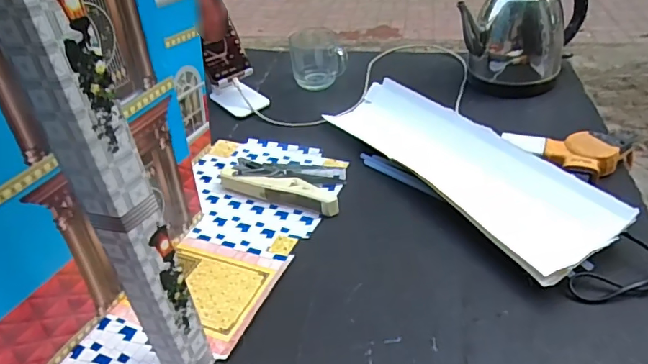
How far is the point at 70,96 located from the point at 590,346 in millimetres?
427

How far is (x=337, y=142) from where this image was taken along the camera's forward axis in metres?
0.69

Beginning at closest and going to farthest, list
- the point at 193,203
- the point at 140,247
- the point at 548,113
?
1. the point at 140,247
2. the point at 193,203
3. the point at 548,113

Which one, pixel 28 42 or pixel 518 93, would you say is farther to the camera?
pixel 518 93

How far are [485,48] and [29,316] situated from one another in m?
0.68

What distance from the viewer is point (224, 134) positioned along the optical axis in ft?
2.49

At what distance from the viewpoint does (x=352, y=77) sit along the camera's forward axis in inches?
33.81

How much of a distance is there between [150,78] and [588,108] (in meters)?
0.59

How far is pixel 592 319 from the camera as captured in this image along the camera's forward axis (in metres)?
0.42

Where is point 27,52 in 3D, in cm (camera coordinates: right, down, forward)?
(-15.7, -6.9, 25.7)

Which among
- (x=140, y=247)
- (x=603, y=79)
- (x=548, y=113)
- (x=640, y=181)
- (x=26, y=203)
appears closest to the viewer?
(x=140, y=247)

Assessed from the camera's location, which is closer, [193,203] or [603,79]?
[193,203]

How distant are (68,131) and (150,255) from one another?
10.5 centimetres

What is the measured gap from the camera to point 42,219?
389 mm

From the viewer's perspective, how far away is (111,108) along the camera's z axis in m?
0.29

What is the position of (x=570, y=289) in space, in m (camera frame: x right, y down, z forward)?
(0.228, 0.100, 0.448)

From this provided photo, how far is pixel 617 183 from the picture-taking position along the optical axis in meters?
0.56

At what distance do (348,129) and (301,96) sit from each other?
0.16 m

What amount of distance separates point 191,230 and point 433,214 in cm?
28.9

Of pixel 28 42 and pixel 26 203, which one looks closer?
pixel 28 42

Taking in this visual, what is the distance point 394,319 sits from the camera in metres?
0.45

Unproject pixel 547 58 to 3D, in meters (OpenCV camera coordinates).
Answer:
(0.338, -0.187, 0.732)

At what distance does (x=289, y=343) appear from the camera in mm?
443
